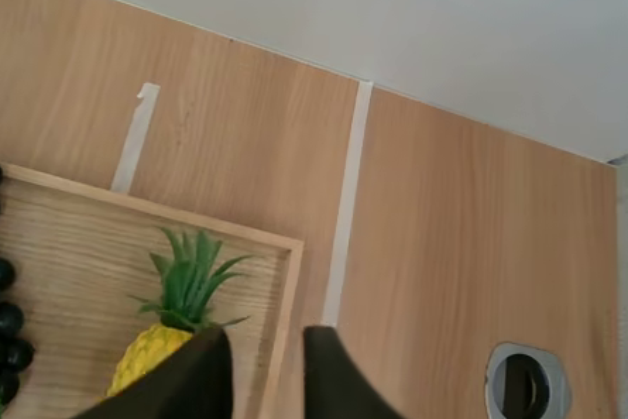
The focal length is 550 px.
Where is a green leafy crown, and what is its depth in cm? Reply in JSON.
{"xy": [189, 278], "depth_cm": 31.8}
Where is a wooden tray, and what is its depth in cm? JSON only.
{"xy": [76, 241], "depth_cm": 35.2}
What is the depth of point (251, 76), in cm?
43.1
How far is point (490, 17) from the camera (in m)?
0.36
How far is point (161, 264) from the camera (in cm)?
33.7
